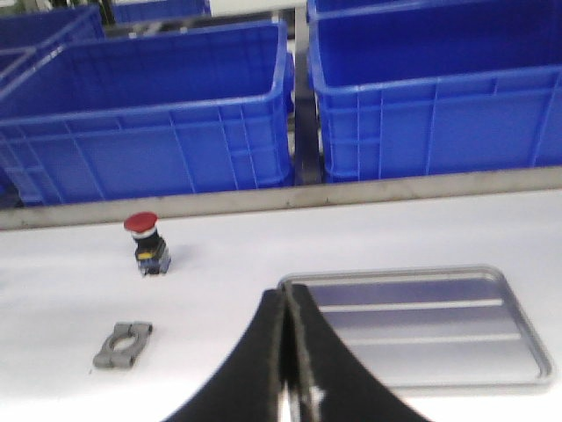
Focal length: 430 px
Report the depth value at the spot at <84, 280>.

543 mm.

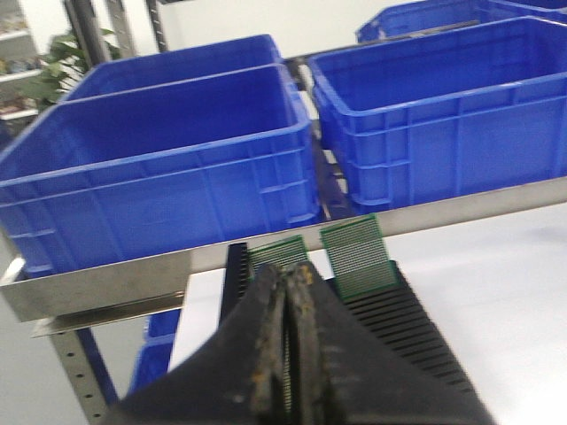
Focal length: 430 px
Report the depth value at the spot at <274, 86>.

796 mm.

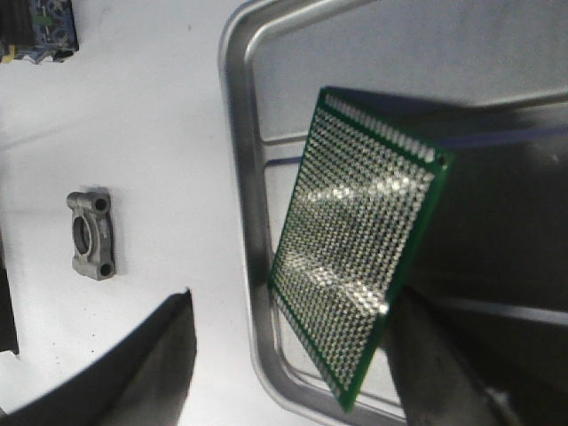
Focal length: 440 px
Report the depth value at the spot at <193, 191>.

207 mm.

